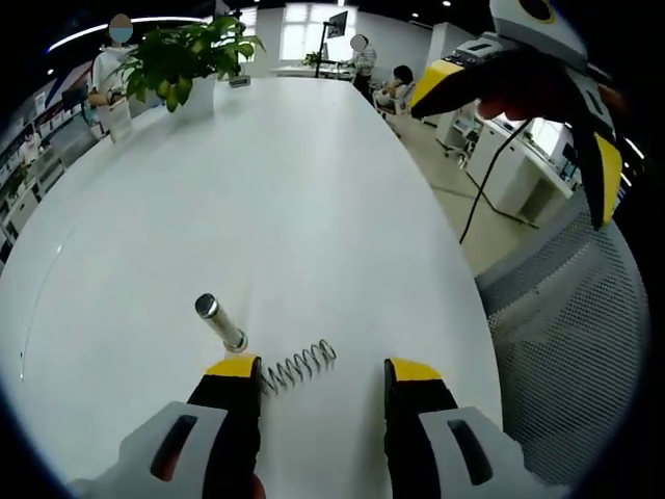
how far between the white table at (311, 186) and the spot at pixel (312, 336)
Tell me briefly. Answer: I'd say 17.5cm.
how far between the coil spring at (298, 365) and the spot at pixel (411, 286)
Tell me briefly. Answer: I'd say 11.2cm.
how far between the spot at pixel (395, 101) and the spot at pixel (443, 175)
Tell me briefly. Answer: I'd say 104.9cm.
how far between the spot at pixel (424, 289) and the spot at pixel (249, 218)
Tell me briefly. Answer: I'd say 17.7cm.
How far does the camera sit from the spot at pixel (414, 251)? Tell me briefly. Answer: 20.4cm.
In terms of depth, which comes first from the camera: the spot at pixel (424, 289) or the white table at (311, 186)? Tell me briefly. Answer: The spot at pixel (424, 289) is closer.
